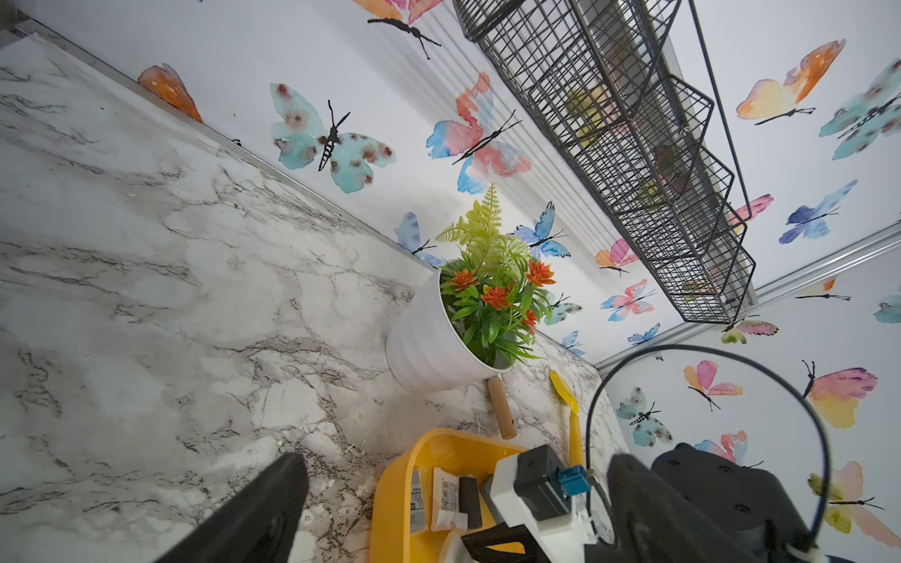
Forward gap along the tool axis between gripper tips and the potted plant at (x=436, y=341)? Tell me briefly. About 19.0 cm along the axis.
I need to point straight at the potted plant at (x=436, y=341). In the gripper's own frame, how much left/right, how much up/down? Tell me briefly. Shift 1.8 cm left and 9.5 cm down.
